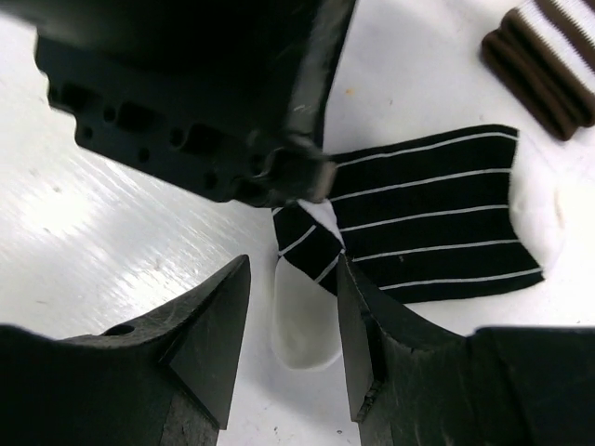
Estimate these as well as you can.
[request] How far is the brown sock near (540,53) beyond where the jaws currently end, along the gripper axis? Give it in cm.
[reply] around 10.2 cm
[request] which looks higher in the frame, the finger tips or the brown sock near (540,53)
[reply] the brown sock near (540,53)
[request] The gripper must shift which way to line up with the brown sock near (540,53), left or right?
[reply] right
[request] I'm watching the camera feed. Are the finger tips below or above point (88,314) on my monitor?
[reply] above
